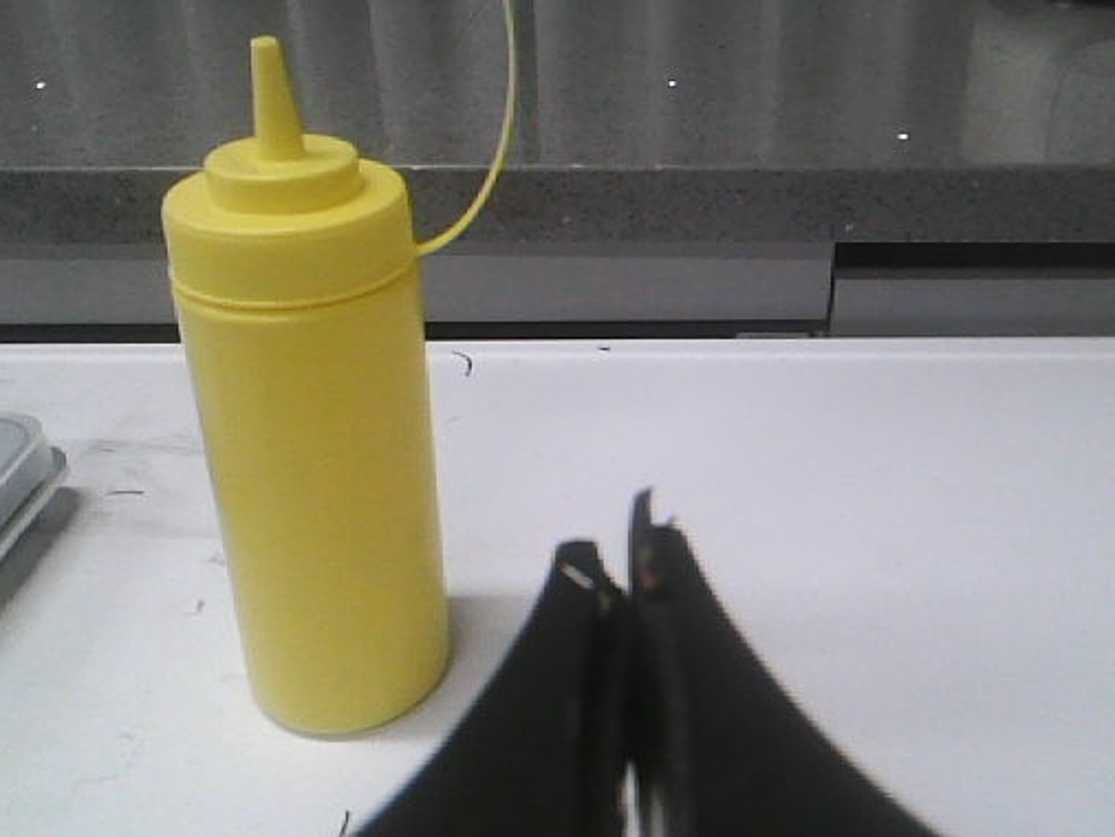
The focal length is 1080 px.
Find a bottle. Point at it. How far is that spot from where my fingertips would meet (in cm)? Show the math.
Where the fingertips would meet: at (630, 619), depth ≈ 11.7 cm
Bottle: at (289, 238), depth ≈ 26.2 cm
Forward = object depth − fingertip depth = 26.2 − 11.7 = 14.5 cm
Right of the fingertips ≈ -7.9 cm
Down from the fingertips ≈ -5.2 cm
Distance = √(forward² + right² + down²) = √(14.5² + (-7.9)² + (-5.2)²) = 17.3 cm
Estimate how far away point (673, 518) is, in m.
0.430
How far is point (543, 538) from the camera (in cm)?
42.1
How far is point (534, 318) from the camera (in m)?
0.564
